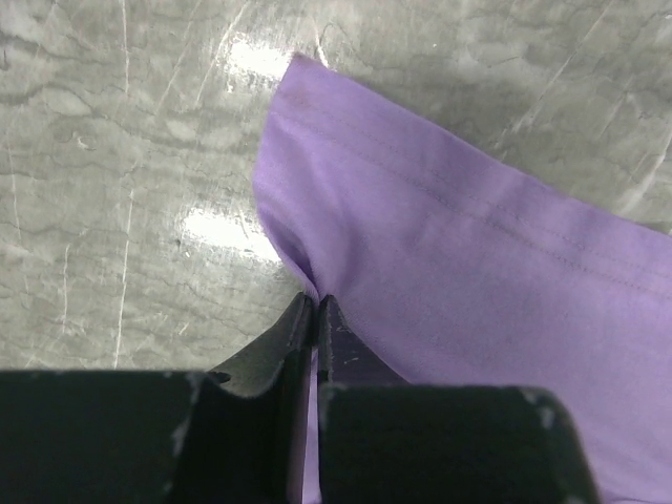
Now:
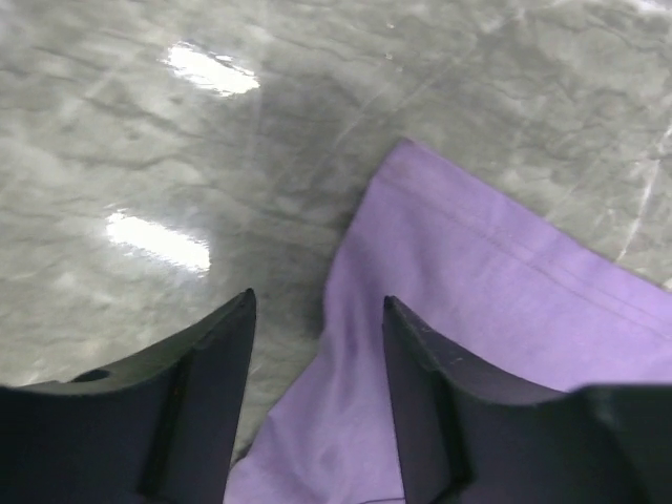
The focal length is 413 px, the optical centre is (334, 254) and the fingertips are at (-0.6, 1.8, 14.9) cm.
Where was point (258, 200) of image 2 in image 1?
[147, 126]
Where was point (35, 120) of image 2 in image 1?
out of view
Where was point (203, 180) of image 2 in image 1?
[84, 108]
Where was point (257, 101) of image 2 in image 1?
[122, 4]
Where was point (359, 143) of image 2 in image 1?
[251, 39]
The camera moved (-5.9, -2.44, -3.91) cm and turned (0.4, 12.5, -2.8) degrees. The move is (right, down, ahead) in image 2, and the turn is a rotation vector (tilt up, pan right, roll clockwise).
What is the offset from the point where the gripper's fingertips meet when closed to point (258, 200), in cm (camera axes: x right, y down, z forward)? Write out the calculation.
In image 1: (147, 126)
Lens distortion: small
Without the rotation = (147, 126) rotated by (-0.4, -12.5, 2.8) degrees = (33, 99)
Parallax in x = 33 − 258 = -225 px
Pixels from centre = 33 − 334 = -301 px
Depth = (focal length × move right − pixels from centre × move ahead) / parallax = (413 × (-5.9) − (-301) × (-3.91)) / (-225) = (-2436.7 − 1176.91) / (-225) = -3613.61 / (-225) = 16.1 cm
Right of the camera = (x − centre x) × depth / focal length = (258 − 334) × 16.1 / 413 = -3.0 cm
Down from the camera = (y − centre y) × depth / focal length = (200 − 254) × 16.1 / 413 = -2.1 cm
Offset = (right, down, depth) − fingertips = (-3.0, -2.1, 16.1) − (-0.6, 1.8, 14.9) = (-2.4, -3.9, 1.2) cm
Between the fingers? no
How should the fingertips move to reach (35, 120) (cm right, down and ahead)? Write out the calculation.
In image 1: out of view, so can't triangulate
Depth by eye ≈ 14.1 cm
Right of the camera ≈ -10.4 cm
Down from the camera ≈ -4.7 cm
Offset = (right, down, depth) − fingertips = (-10.4, -4.7, 14.1) − (-0.6, 1.8, 14.9) = (-9.8, -6.5, -0.8) cm
Between the fingers? no
